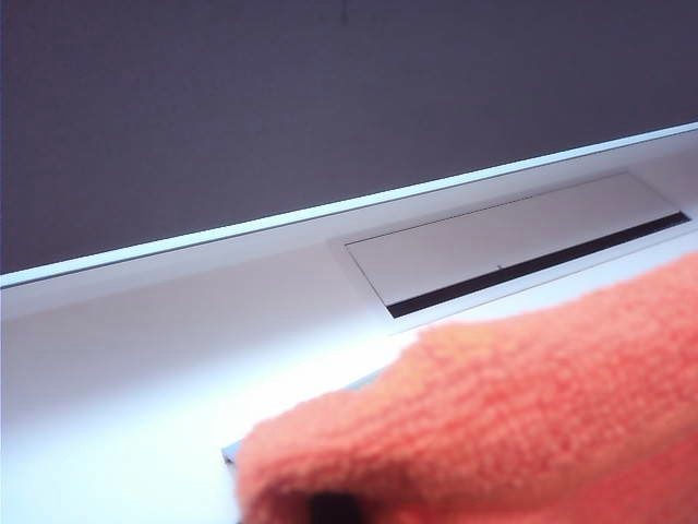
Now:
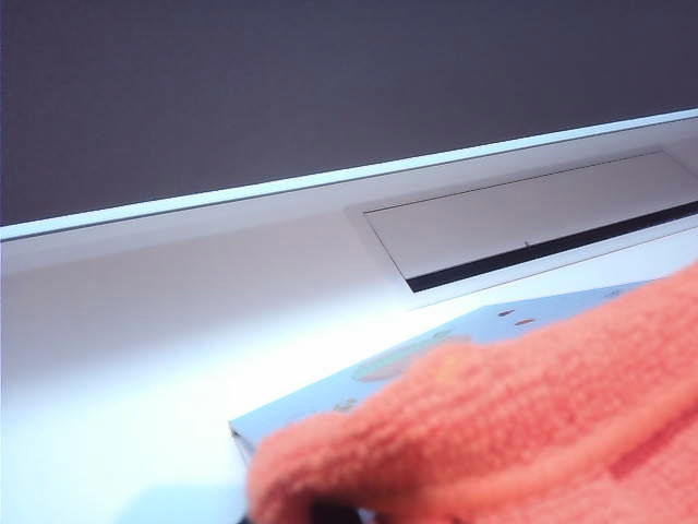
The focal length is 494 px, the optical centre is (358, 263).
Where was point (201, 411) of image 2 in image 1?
[195, 439]
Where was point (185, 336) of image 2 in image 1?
[179, 370]
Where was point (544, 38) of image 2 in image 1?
[505, 76]
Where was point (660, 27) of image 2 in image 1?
[615, 59]
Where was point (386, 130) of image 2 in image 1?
[363, 166]
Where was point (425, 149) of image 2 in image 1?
[402, 181]
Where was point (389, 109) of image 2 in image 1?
[365, 148]
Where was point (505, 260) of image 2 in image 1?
[481, 283]
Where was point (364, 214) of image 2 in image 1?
[346, 246]
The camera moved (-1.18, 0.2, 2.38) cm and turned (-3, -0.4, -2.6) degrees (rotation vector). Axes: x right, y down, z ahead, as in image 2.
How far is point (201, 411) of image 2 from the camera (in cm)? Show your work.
In image 1: (195, 439)
Lens distortion: small
With the camera's turn undone = (195, 439) rotated by (3, 0.4, 2.6) degrees = (194, 403)
Disparity in y = 403 - 411 = -8 px, too small to triangulate
Depth: about 29.3 cm
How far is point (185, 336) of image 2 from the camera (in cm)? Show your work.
In image 1: (179, 370)
Lens distortion: small
With the camera's turn undone = (179, 370) rotated by (3, 0.4, 2.6) degrees = (181, 335)
Disparity in x = 181 - 185 = -4 px, too small to triangulate
Depth: about 32.6 cm
